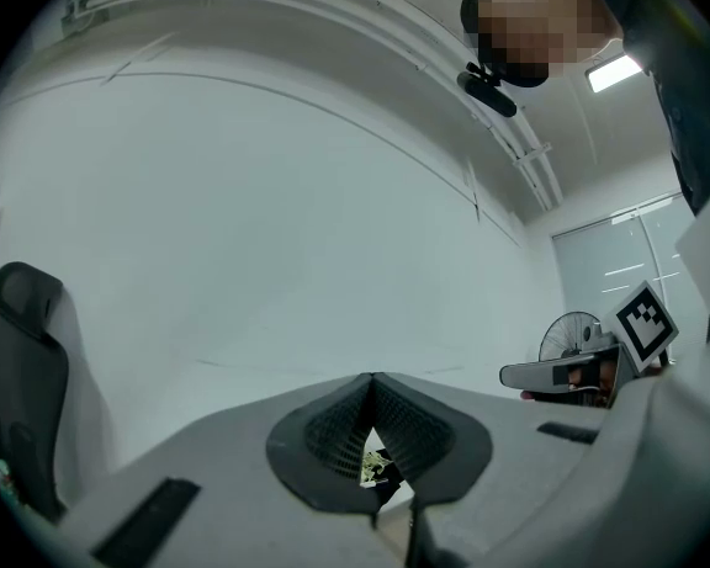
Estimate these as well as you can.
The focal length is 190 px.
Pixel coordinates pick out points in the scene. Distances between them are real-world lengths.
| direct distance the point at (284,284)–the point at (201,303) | 8.8 inches. |
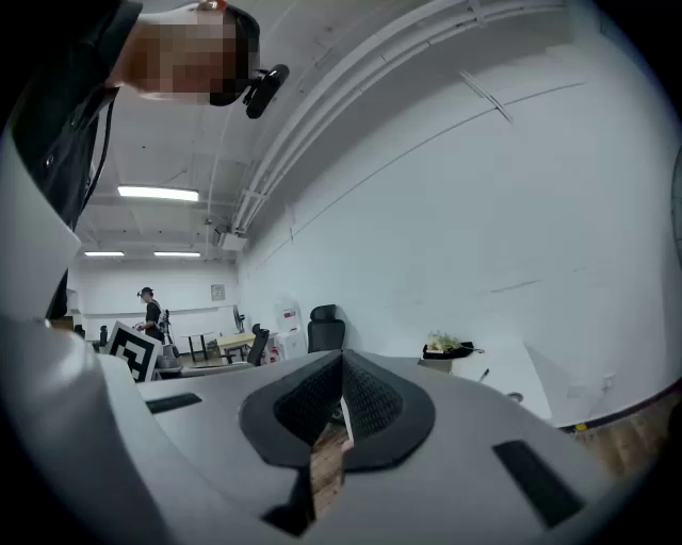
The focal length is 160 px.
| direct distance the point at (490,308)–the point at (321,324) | 55.3 inches. |
